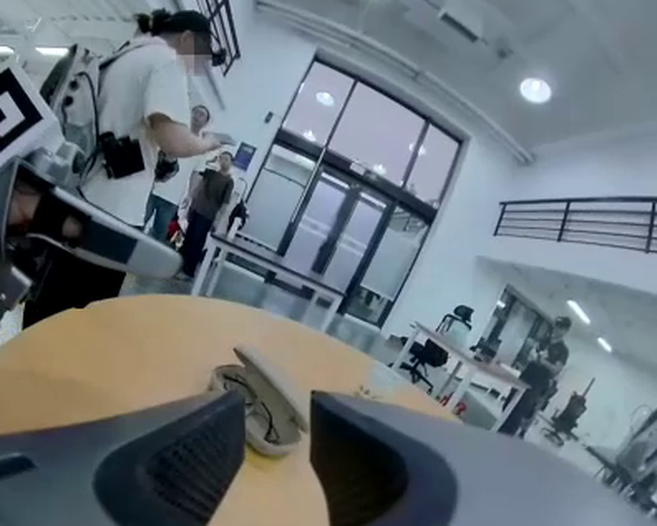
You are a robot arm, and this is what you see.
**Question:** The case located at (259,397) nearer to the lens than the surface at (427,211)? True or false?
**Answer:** true

